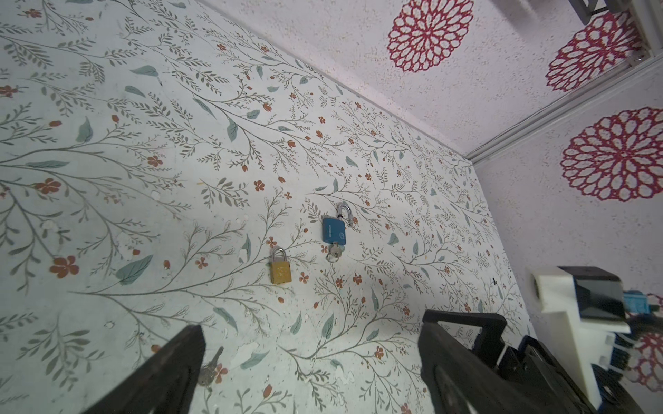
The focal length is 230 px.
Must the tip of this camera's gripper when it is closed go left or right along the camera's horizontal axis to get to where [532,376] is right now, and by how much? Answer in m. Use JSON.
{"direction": "right", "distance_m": 0.180}

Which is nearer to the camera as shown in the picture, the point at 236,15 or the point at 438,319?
the point at 438,319

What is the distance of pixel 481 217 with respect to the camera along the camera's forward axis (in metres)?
0.661

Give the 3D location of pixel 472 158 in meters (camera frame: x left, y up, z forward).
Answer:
(-0.561, 0.154, 0.806)

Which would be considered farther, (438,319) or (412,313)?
(412,313)

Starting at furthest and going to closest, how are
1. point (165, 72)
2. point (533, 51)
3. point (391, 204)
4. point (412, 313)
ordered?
point (533, 51) > point (391, 204) > point (412, 313) > point (165, 72)

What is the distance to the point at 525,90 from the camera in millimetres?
622

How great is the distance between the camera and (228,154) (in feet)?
1.085

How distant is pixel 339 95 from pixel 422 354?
533 mm

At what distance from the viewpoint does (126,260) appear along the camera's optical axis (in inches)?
8.93

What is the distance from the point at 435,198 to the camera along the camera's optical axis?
573mm

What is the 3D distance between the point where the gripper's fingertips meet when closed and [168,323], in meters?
0.197

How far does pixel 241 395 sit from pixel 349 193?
0.308 m

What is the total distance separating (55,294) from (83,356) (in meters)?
0.054

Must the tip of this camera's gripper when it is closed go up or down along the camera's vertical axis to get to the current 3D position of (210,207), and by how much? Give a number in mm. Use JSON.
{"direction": "up", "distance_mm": 48}

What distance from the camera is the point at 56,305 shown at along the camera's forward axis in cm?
19.2

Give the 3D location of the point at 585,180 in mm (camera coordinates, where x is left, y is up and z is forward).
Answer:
(-687, 57, 580)

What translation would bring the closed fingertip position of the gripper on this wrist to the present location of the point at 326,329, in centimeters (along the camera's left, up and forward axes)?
(-1.9, -10.1, 20.6)

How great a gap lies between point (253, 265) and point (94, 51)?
0.324m

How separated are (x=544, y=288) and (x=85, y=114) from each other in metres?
0.469

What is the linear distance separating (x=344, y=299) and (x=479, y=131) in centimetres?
73.0

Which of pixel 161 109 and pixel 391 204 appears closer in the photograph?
pixel 161 109

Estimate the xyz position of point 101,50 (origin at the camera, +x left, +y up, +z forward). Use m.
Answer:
(0.271, 0.188, 0.298)

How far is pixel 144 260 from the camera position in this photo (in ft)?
0.767

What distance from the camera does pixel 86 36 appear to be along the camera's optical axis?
0.295 metres

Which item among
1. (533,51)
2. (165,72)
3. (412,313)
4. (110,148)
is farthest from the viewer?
(533,51)

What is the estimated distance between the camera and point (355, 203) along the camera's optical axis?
0.421 metres
